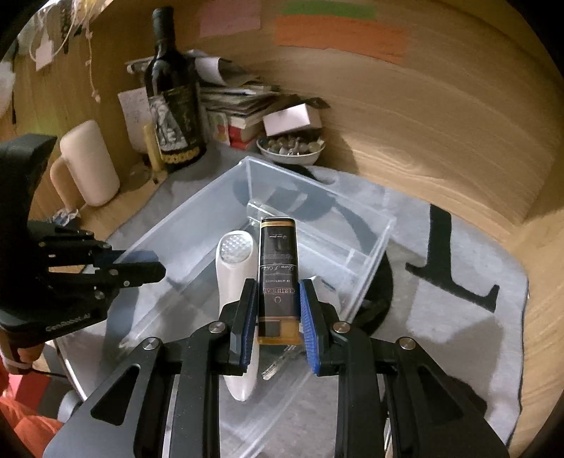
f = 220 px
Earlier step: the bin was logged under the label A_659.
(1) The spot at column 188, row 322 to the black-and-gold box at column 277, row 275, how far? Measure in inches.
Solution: 4.7
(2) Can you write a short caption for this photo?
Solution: A robot gripper works over a plastic bin on a cluttered table.
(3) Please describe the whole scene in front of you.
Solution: Your gripper is positioned over a large pale plastic bin with a few items in it, standing on a grey cloth with large black lettering. Behind the bin are a dark bottle, a pale mug, a pile of papers and a small bowl, with a wooden surface curving around them. A black device is visible at the left edge.
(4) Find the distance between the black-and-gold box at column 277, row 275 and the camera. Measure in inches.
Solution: 4.6
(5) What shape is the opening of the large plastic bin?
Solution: It is roughly rectangular with rounded corners.
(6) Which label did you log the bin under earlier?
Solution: A_659
